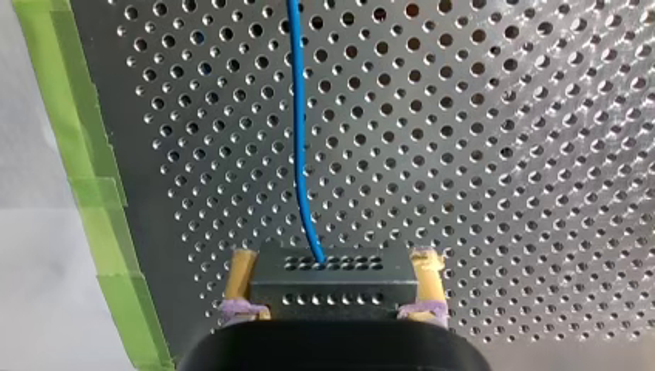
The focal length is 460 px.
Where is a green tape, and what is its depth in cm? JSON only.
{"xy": [47, 19], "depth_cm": 29.6}
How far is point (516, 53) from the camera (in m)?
0.295
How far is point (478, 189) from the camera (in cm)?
34.1
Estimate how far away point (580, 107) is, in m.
0.309
